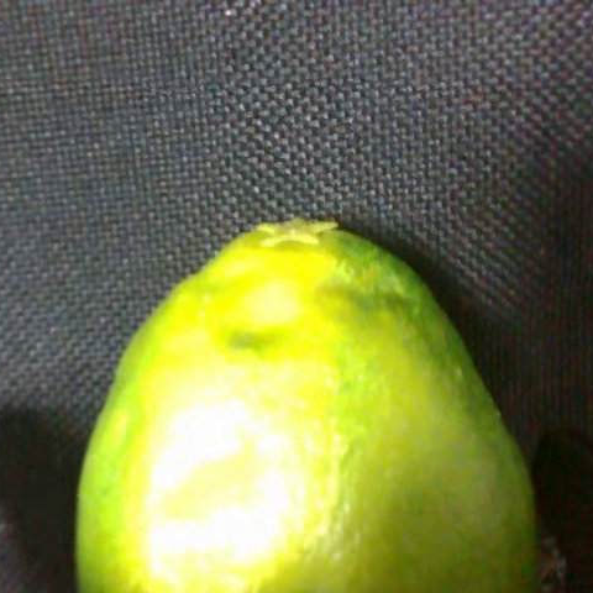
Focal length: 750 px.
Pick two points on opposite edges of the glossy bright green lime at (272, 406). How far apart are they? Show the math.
Real size ≈ 5.2 cm
Opposite edges: (105, 406), (493, 406)
Size in the image = 493 - 105 = 388 px
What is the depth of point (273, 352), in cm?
9.0
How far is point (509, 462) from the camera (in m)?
0.095
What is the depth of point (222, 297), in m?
0.097
